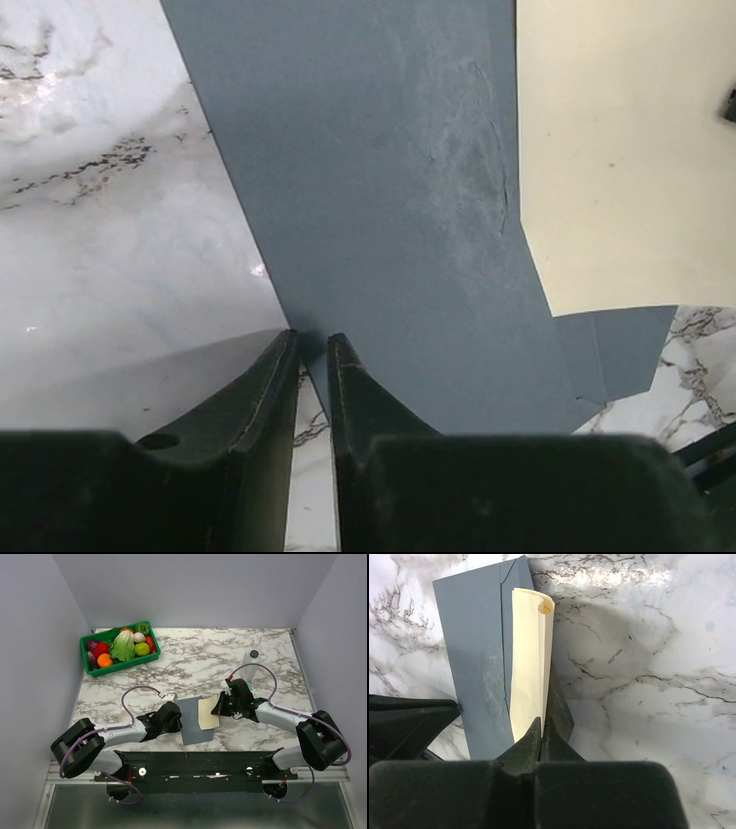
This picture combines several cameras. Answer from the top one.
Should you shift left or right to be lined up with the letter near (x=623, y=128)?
right

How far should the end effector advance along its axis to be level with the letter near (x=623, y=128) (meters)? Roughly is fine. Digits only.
0.06

